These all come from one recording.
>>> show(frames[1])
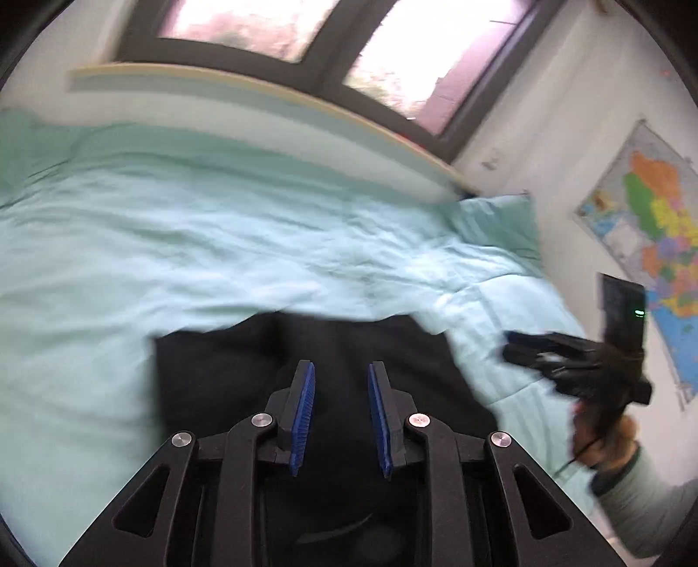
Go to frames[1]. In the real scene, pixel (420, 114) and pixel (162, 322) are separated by 92.4 cm, point to point.
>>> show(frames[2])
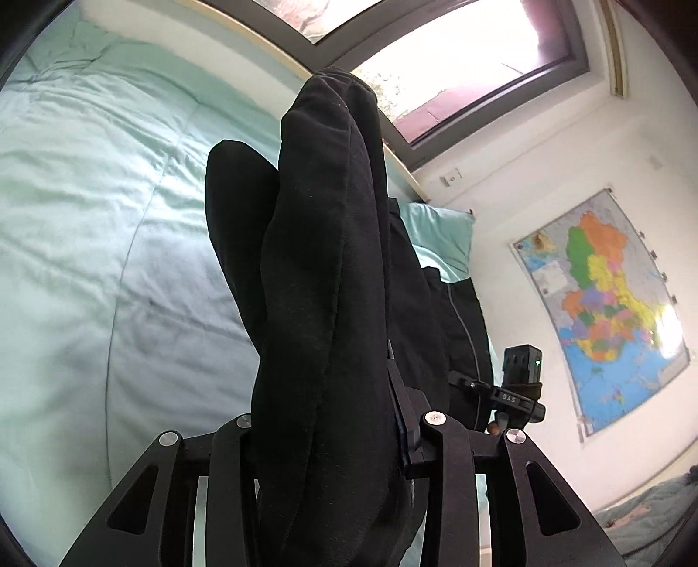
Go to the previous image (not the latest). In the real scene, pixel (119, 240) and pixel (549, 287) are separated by 113.9 cm, point to point.
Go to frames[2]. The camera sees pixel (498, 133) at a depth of 87.3 cm.
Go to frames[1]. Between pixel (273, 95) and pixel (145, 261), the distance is 46.4 cm.
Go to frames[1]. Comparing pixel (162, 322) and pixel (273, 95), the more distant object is pixel (273, 95).
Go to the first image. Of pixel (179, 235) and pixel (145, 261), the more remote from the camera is pixel (179, 235).
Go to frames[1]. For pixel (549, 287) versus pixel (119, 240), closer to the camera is pixel (119, 240).
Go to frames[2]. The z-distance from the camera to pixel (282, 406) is 7.1 cm.
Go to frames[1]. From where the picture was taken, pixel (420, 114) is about 72.9 cm away.
